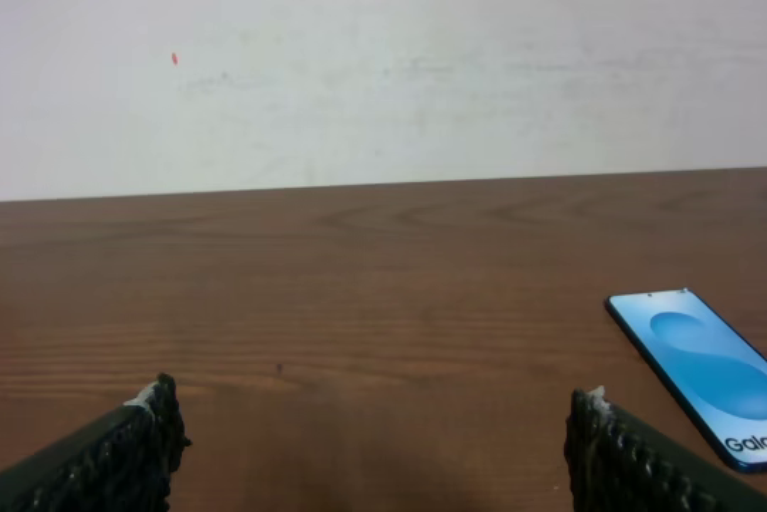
The horizontal and vertical correction to target the phone at [759, 420] is 0.229 m to the right and 0.137 m down.
Depth-wise, along the approach, the phone at [759, 420] lies in front of the fingers by 0.133 m.
